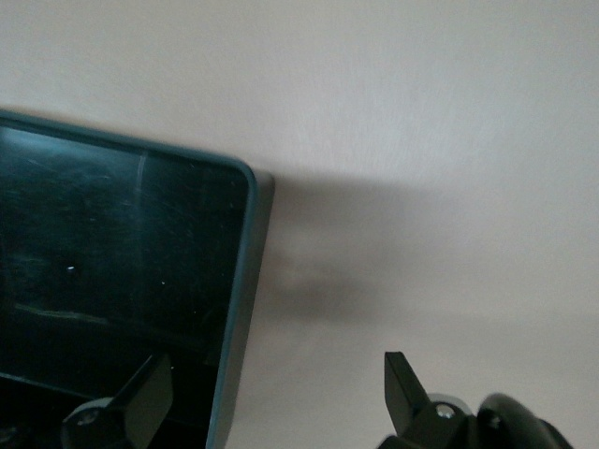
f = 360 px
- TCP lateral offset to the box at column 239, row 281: left 2.8 cm
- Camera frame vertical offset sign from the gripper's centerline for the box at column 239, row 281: up
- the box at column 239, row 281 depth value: 22.9 cm
